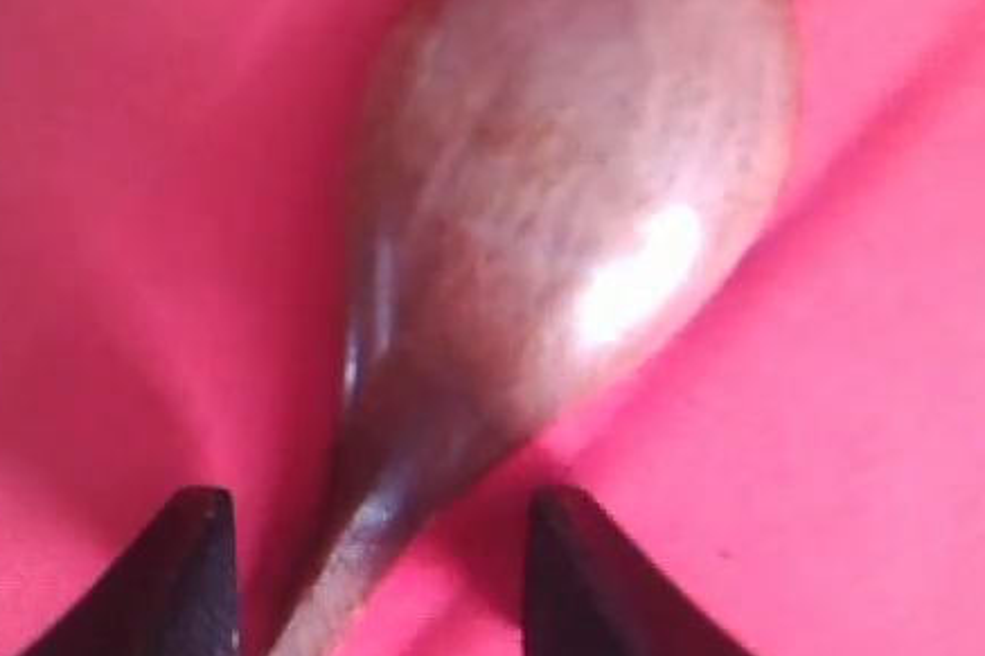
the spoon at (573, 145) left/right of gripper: Right.
